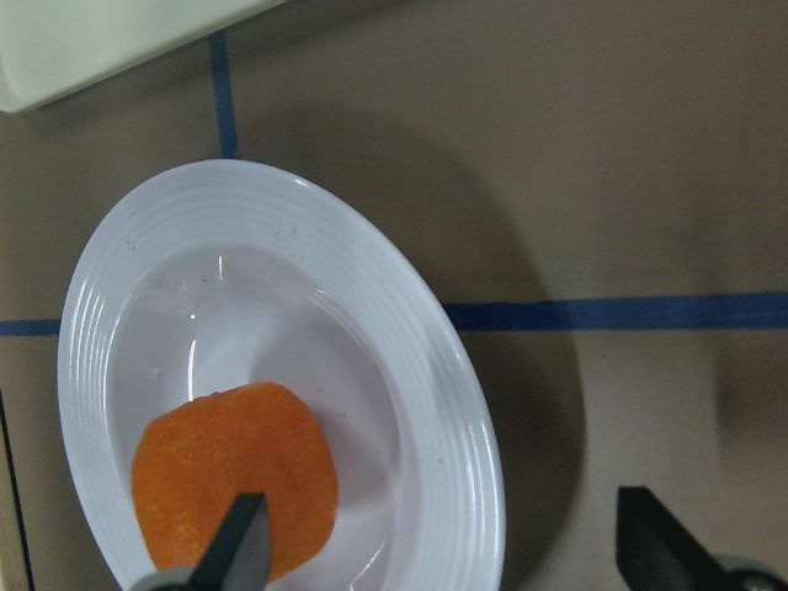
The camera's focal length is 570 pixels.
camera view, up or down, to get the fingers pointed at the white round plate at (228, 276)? Up.
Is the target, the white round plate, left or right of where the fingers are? Left.
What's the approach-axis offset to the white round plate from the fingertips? ~0.073 meters.
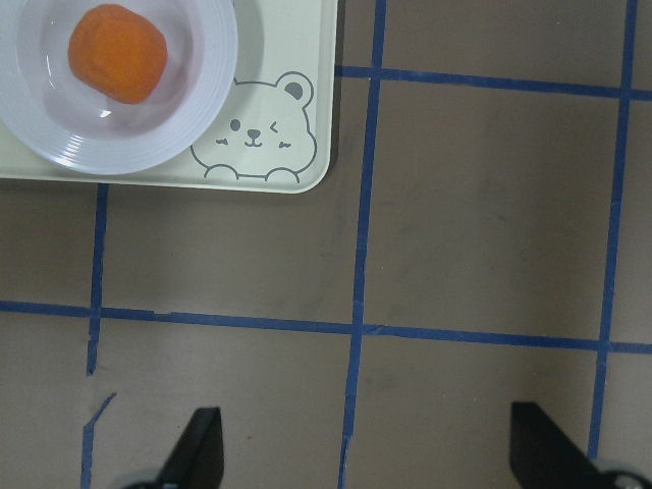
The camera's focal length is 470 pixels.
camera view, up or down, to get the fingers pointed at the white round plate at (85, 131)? Up.
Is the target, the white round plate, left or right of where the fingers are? Left.
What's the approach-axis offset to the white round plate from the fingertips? ~0.287 meters.
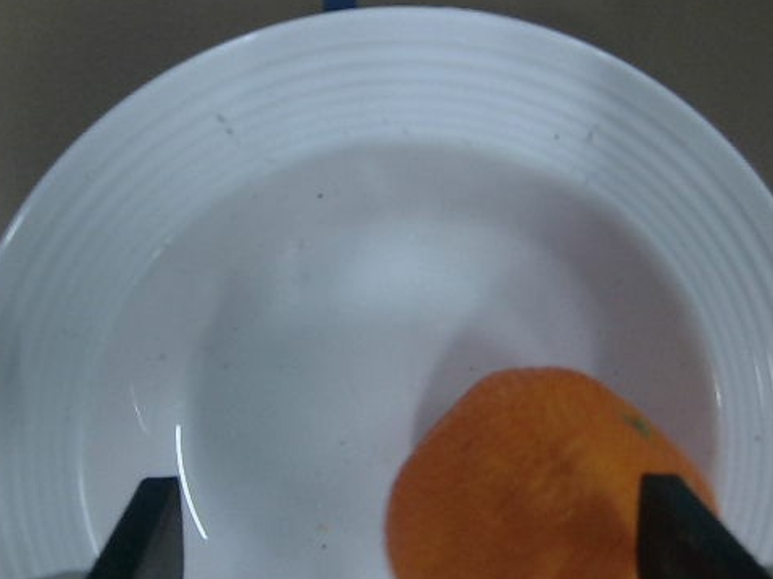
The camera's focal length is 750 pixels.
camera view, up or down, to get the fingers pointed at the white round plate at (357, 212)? Up.
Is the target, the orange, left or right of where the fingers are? Right.
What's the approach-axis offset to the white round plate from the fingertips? ~0.042 meters.
